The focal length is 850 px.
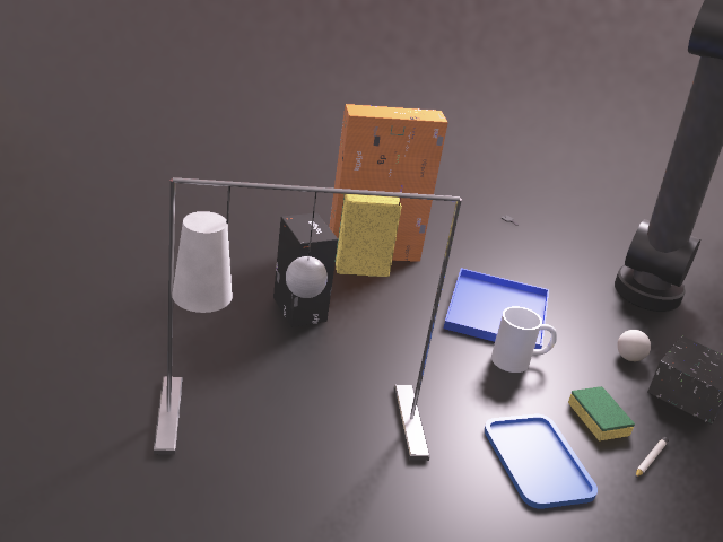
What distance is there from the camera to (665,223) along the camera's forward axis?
1611 mm

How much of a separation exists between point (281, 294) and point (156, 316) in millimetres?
222

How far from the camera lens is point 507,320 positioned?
148.3cm

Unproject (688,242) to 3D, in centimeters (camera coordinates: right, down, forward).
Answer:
(62.6, -5.5, 165.1)

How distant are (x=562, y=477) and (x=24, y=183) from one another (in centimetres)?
124.8

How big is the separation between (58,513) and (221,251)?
39.7cm

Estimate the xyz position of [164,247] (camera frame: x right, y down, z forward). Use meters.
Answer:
(-0.386, -0.045, 1.657)

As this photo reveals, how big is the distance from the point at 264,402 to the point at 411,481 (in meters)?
0.261

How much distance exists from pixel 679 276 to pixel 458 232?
46.5 cm

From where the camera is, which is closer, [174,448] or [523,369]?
[174,448]

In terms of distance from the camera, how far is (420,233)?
5.595ft

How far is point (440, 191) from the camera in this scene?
6.673ft

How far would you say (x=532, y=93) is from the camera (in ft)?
8.956

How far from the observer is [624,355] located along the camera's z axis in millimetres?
1526

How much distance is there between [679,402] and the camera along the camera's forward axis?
144.2 centimetres

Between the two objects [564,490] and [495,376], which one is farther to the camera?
[495,376]

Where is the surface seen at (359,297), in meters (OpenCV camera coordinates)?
(-0.003, 0.050, 1.601)

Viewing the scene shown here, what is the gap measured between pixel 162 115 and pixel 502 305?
42.24 inches

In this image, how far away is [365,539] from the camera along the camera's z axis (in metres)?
1.119

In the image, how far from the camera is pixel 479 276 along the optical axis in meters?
1.703
